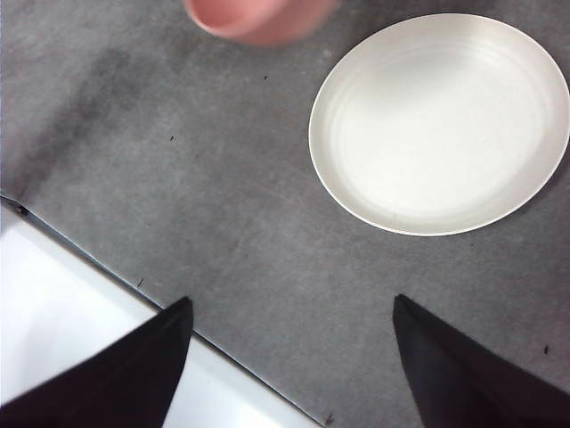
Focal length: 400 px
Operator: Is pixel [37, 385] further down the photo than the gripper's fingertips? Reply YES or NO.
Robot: YES
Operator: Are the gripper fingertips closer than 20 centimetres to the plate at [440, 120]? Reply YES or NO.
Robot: NO
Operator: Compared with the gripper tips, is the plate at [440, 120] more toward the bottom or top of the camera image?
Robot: top
